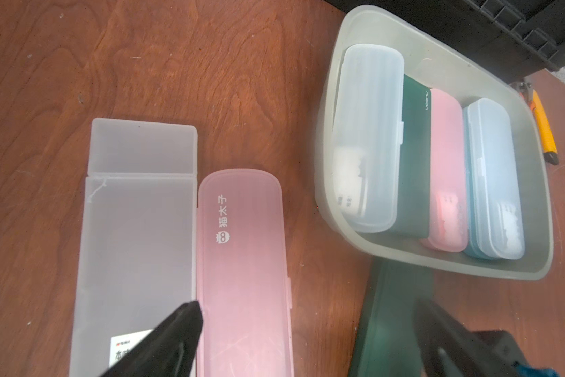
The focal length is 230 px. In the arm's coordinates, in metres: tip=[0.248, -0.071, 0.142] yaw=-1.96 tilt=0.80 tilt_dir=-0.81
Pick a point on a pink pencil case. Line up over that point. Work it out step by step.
Pink pencil case: pixel (242, 280)
Spot straight below the gripper: (257, 273)
Gap right in the picture ≈ -0.013 m
Gap up in the picture ≈ -0.005 m
Picture right, in the arm's axes = (cos(yaw), sin(yaw)) = (cos(-1.96), sin(-1.96)) = (-0.379, -0.925)
Picture up, in the arm's axes = (-sin(yaw), cos(yaw)) = (0.925, -0.379)
Move = gap right × picture right + gap up × picture up = -0.013 × (-0.379, -0.925) + (-0.005) × (0.925, -0.379) = (0.000, 0.014) m
Target = tip + move = (0.248, -0.071) + (0.000, 0.014) = (0.248, -0.057) m
Length of the move = √(0.000² + 0.014²) = 0.014 m
Lined up before the move (within 0.02 m)? 0.014 < 0.02, so yes
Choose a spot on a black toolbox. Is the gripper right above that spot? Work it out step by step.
Black toolbox: pixel (517, 17)
Spot straight below the gripper: (257, 273)
Gap right in the picture ≈ 0.285 m
Gap up in the picture ≈ 0.273 m
Picture right, in the arm's axes = (cos(yaw), sin(yaw)) = (cos(-1.96), sin(-1.96)) = (-0.379, -0.925)
Picture up, in the arm's axes = (-sin(yaw), cos(yaw)) = (0.925, -0.379)
Move = gap right × picture right + gap up × picture up = 0.285 × (-0.379, -0.925) + 0.273 × (0.925, -0.379) = (0.145, -0.367) m
Target = tip + move = (0.248, -0.071) + (0.145, -0.367) = (0.393, -0.438) m
Length of the move = √(0.145² + (-0.367)²) = 0.395 m
Lined up (within 0.02 m)? 0.395 ≥ 0.02, so no
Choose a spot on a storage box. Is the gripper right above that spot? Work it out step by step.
Storage box: pixel (435, 64)
Spot straight below the gripper: (257, 273)
Gap right in the picture ≈ 0.226 m
Gap up in the picture ≈ 0.246 m
Picture right, in the arm's axes = (cos(yaw), sin(yaw)) = (cos(-1.96), sin(-1.96)) = (-0.379, -0.925)
Picture up, in the arm's axes = (-sin(yaw), cos(yaw)) = (0.925, -0.379)
Move = gap right × picture right + gap up × picture up = 0.226 × (-0.379, -0.925) + 0.246 × (0.925, -0.379) = (0.142, -0.302) m
Target = tip + move = (0.248, -0.071) + (0.142, -0.302) = (0.390, -0.373) m
Length of the move = √(0.142² + (-0.302)²) = 0.334 m
Lined up (within 0.02 m)? 0.334 ≥ 0.02, so no
